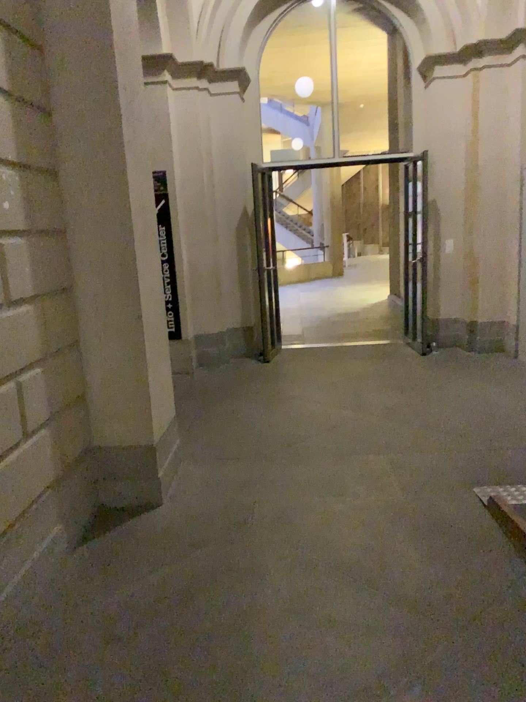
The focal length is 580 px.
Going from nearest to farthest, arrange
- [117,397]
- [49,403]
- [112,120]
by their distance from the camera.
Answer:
[49,403] → [112,120] → [117,397]

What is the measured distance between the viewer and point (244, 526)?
289cm

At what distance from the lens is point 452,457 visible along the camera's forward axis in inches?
139

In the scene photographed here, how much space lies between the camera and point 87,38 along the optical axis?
279 centimetres

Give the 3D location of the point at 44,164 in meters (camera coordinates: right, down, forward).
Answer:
(-0.98, -0.80, 2.61)

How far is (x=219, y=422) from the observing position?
14.8 feet

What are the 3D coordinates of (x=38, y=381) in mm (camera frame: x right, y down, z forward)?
(-970, 164, 2523)

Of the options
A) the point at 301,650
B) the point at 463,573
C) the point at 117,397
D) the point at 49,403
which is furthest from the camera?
the point at 117,397

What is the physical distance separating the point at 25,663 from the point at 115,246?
188cm

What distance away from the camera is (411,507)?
117 inches

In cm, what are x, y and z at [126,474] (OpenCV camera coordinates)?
(-75, 72, 320)

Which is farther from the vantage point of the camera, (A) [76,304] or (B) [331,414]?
(B) [331,414]

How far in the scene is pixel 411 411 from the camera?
4.46 metres

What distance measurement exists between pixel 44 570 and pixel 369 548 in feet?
4.75

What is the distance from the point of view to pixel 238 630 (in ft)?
6.99

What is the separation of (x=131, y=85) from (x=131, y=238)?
840mm

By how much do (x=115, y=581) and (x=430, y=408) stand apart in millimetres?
2821

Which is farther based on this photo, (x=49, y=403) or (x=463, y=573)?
(x=49, y=403)

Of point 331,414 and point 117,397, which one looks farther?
point 331,414

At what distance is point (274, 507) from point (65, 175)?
201 cm

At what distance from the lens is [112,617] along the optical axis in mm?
2250

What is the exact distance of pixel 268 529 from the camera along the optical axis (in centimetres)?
285

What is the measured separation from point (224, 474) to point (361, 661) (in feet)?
5.65
